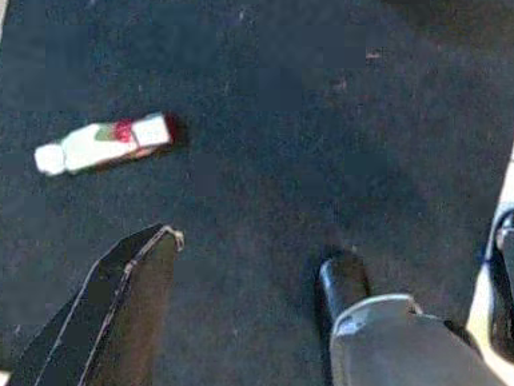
Is the breadth of the small bottle seen at (100, 142) smaller than 2 centimetres? Reply YES or NO. NO
Along whichever side is longest, how long is the small bottle seen at (100, 142)? I need it in centimetres. A rough figure will do. About 16 centimetres
